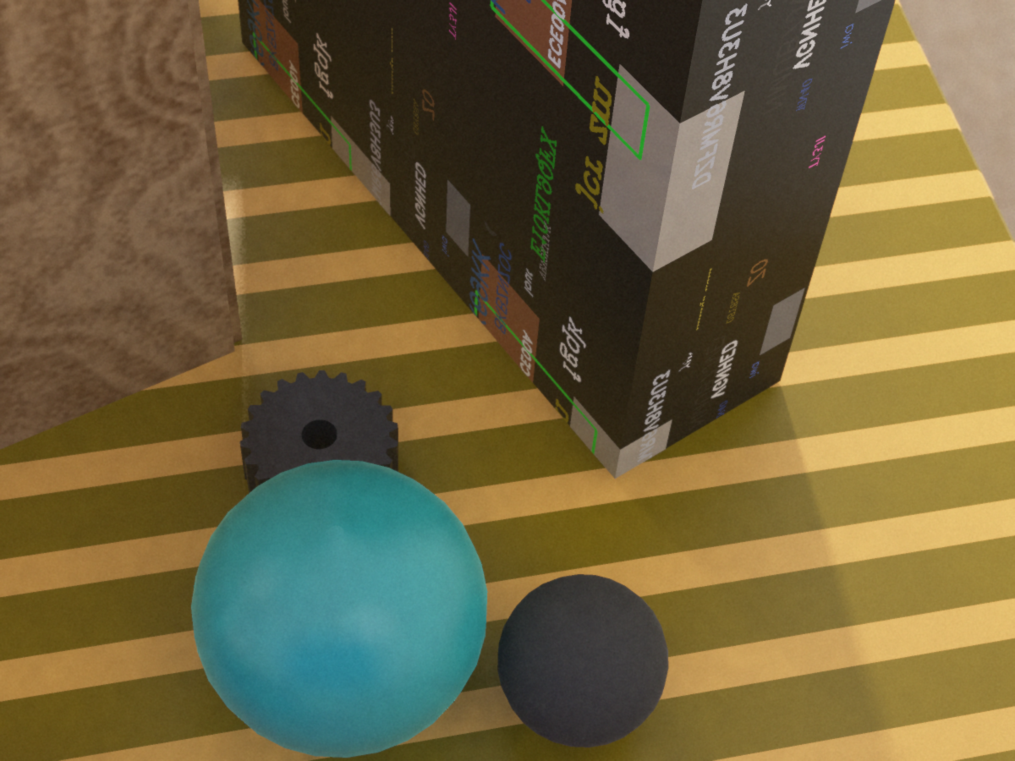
Input: Which is farther from the spot the photo was taken from, the ball at pixel column 583, row 660 or pixel column 384, row 141?
Output: pixel column 384, row 141
Input: Guess how far pixel column 216, row 218 is from the lens.
Output: around 0.432 metres
Input: Length of the straight line joining the ball at pixel column 583, row 660 and pixel column 758, row 322?
Output: around 0.106 metres
Input: i need the depth for pixel column 630, row 441
Output: around 0.447 metres
Input: How far is pixel column 750, row 40 to pixel column 216, row 39?
Output: around 0.250 metres
Input: For my depth test, please say which of pixel column 315, row 120 and pixel column 758, row 322 is the farther object.
Output: pixel column 315, row 120
Input: What's the straight distance from pixel column 384, row 141 over to pixel column 216, row 218?
Output: around 0.070 metres
Input: Give me the range from the camera to pixel column 750, row 40.
Output: around 0.343 metres
